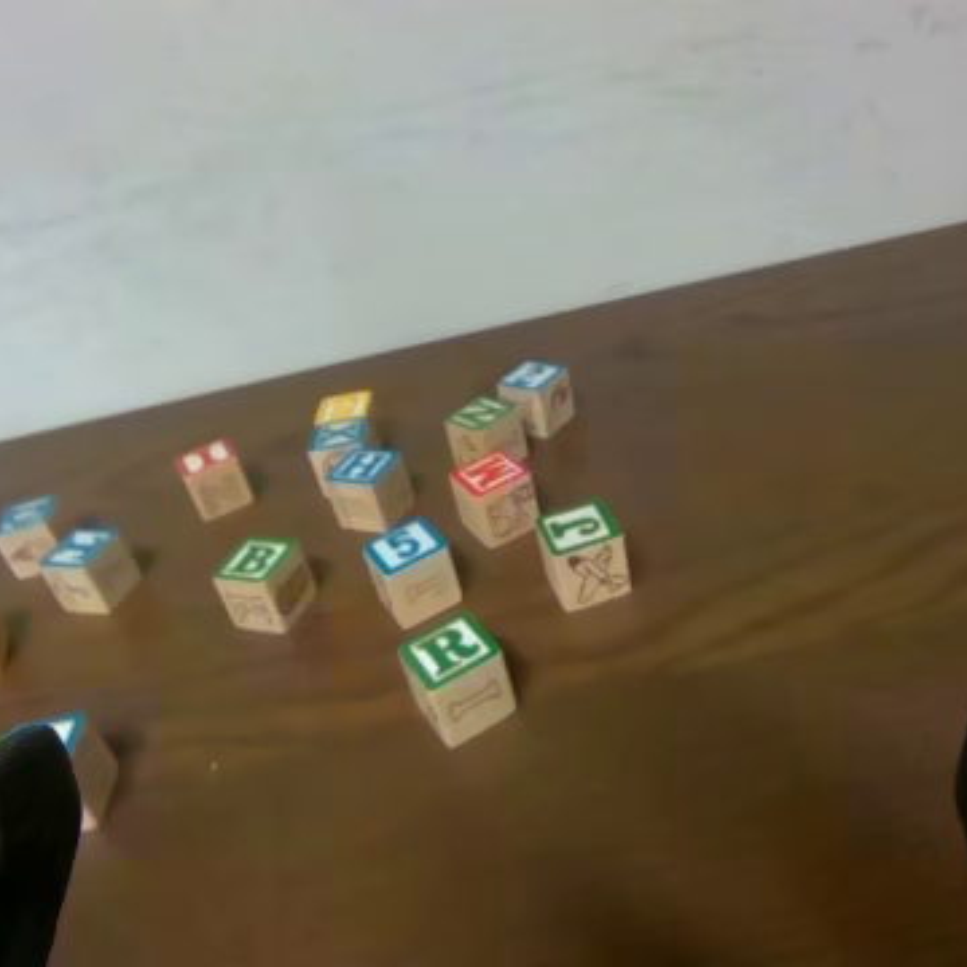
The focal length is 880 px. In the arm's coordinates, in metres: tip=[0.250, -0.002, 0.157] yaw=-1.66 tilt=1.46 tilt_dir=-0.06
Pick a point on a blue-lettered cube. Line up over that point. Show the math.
Blue-lettered cube: at (412, 568)
Spot straight below the gripper: below the picture
Gap right in the picture ≈ -0.064 m
Gap up in the picture ≈ 0.225 m
Picture right, in the arm's axes = (cos(yaw), sin(yaw)) = (cos(-1.66), sin(-1.66)) = (-0.089, -0.996)
Picture up, in the arm's axes = (-sin(yaw), cos(yaw)) = (0.996, -0.089)
Move = gap right × picture right + gap up × picture up = -0.064 × (-0.089, -0.996) + 0.225 × (0.996, -0.089) = (0.230, 0.044) m
New position = tip + move = (0.250, -0.002) + (0.230, 0.044) = (0.480, 0.042) m
Distance to move = √(0.230² + 0.044²) = 0.234 m
Lined up already (within 0.02 m)? 0.234 ≥ 0.02, so no
